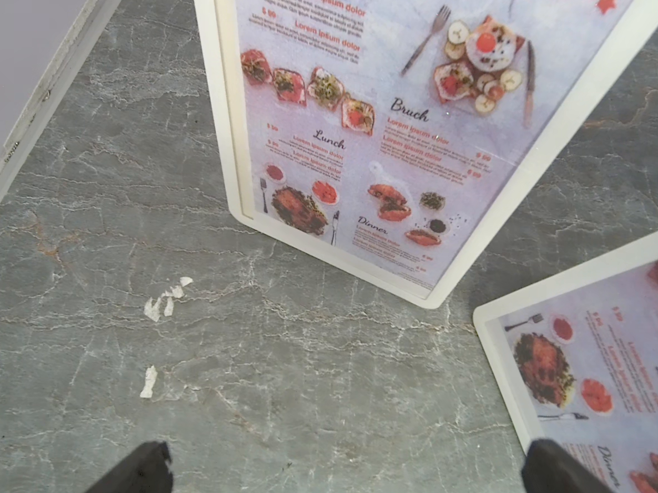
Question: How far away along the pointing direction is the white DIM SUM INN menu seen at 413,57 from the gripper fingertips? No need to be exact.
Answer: Roughly 4 inches

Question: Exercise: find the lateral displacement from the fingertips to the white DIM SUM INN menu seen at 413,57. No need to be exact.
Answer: Right 1 inch

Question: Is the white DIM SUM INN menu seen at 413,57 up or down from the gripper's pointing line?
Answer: Up

